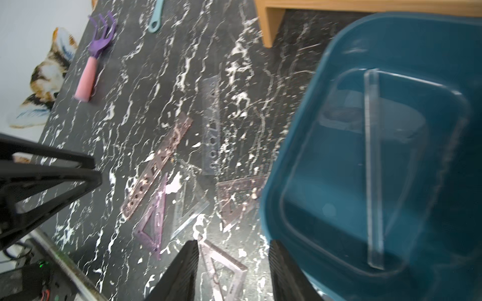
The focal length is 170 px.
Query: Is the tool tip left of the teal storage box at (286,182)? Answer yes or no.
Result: yes
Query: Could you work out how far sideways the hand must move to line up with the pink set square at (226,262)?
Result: Should be 1.2 centimeters left.
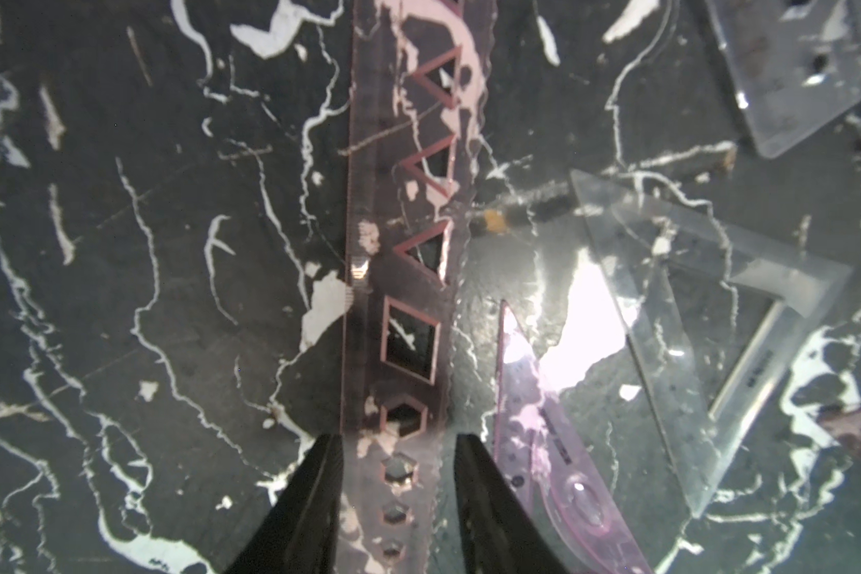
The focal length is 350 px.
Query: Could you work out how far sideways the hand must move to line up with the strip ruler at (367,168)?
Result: Should be 0.8 centimeters left.
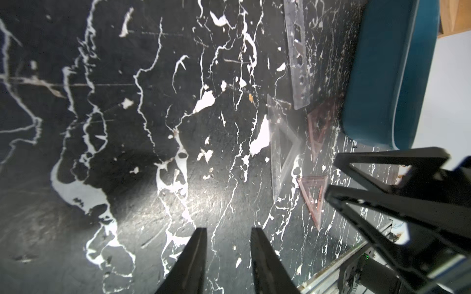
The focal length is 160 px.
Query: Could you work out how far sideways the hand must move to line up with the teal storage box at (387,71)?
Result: Should be 20.7 centimeters right.
